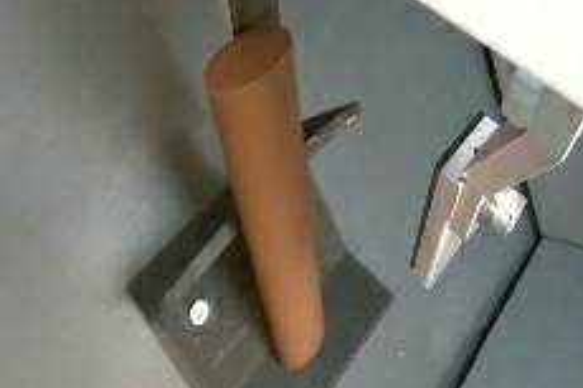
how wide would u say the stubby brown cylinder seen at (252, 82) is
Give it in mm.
29
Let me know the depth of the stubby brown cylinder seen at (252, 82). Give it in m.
0.124
